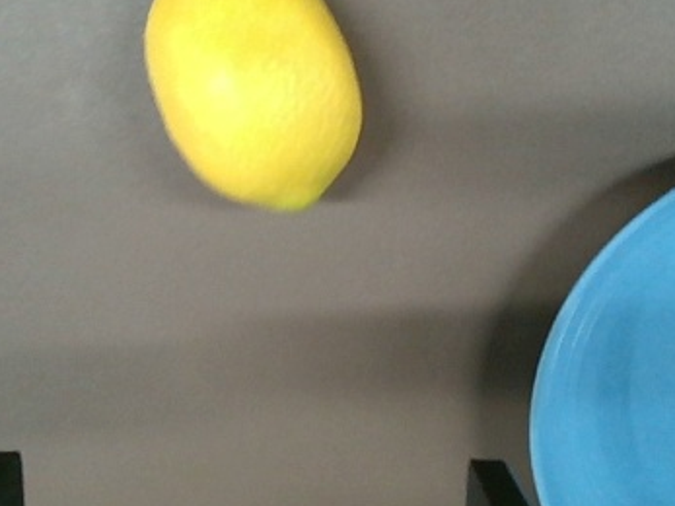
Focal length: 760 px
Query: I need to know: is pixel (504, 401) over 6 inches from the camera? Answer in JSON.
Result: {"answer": true}
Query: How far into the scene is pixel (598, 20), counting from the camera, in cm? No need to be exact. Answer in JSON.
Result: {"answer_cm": 27}
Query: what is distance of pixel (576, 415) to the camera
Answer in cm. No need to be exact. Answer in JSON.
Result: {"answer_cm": 29}
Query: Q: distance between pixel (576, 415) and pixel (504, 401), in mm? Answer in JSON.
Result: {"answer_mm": 27}
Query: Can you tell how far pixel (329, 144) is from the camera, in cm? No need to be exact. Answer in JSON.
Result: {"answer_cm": 23}
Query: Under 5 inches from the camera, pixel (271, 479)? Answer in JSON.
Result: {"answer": false}
